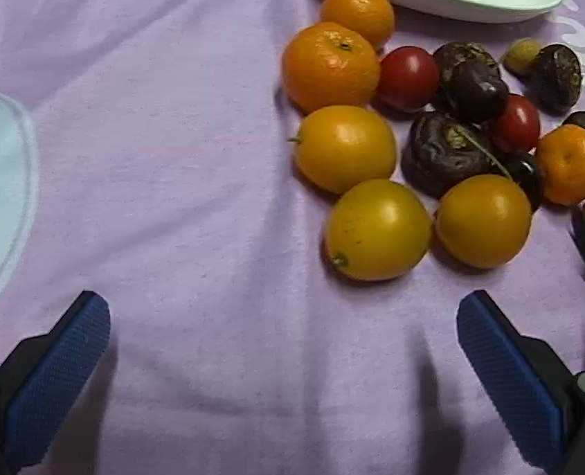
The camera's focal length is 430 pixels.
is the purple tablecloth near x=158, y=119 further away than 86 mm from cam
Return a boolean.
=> true
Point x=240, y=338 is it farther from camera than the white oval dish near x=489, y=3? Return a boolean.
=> false
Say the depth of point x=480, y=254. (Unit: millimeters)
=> 129 mm
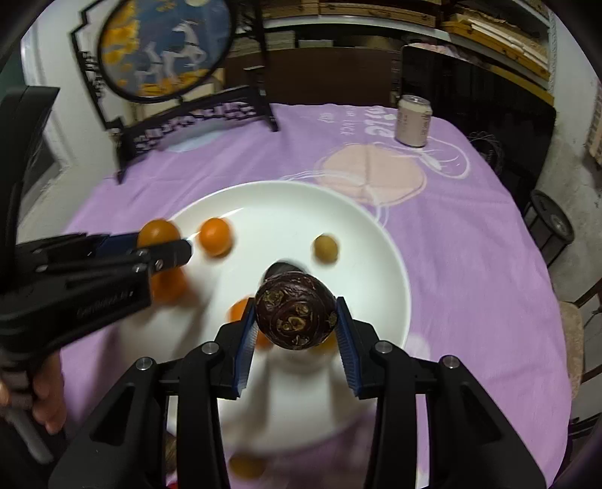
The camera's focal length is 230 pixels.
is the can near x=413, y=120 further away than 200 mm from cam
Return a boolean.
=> true
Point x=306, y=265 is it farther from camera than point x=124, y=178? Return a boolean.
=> false
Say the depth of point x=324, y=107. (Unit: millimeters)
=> 504 mm
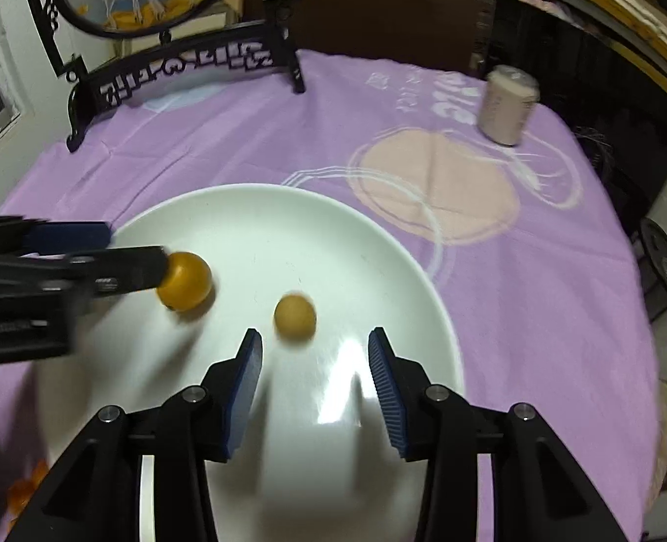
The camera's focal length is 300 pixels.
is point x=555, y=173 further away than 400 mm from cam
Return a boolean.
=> false
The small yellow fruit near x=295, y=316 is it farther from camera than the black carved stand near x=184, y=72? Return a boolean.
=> false
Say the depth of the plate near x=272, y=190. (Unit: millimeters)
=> 199 mm
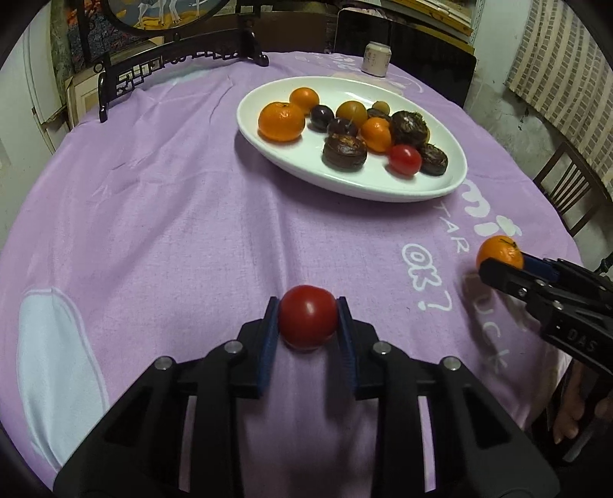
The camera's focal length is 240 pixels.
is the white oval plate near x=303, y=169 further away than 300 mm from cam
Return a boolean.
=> false
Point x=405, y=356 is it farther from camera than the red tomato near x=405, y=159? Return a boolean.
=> false
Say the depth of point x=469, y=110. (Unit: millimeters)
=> 1178 mm
